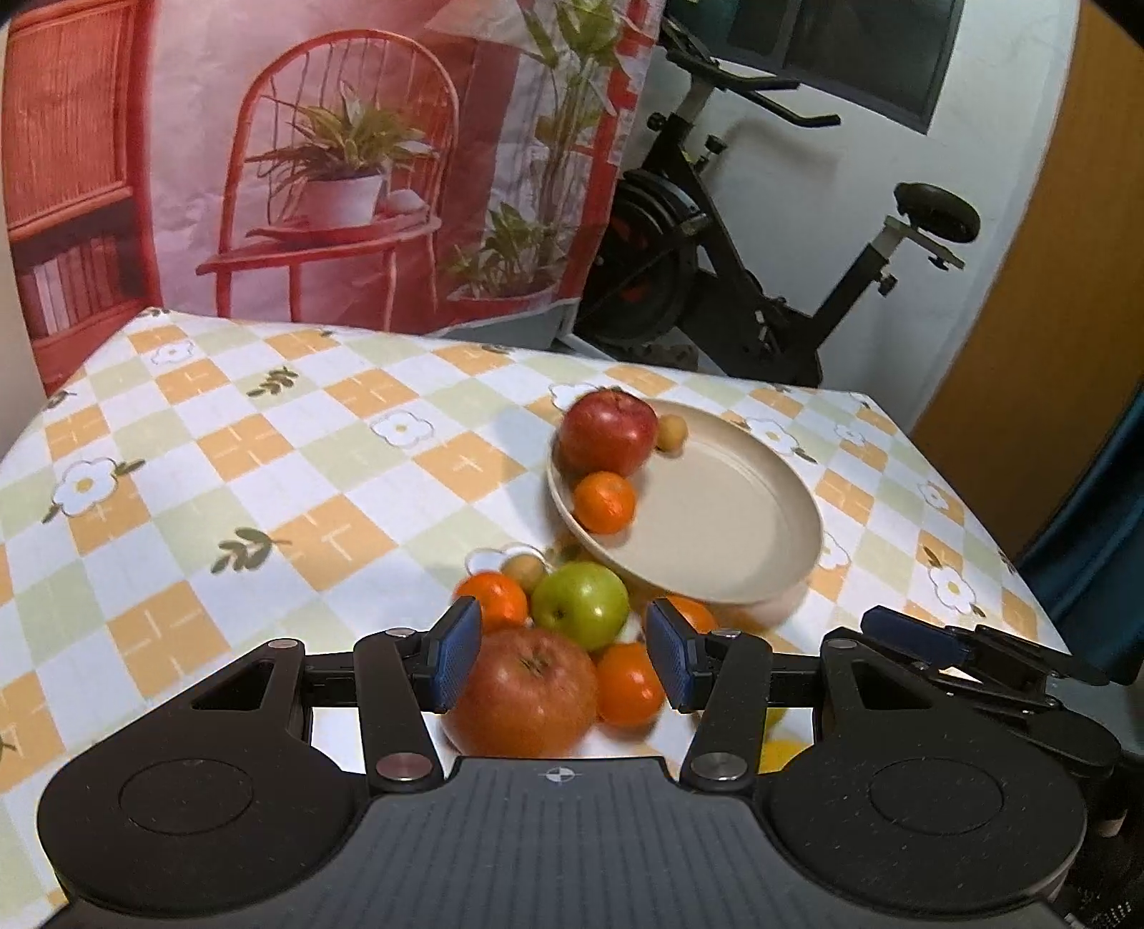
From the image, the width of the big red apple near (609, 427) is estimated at 6 cm.
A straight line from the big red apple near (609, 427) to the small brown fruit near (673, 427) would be 9 cm long.
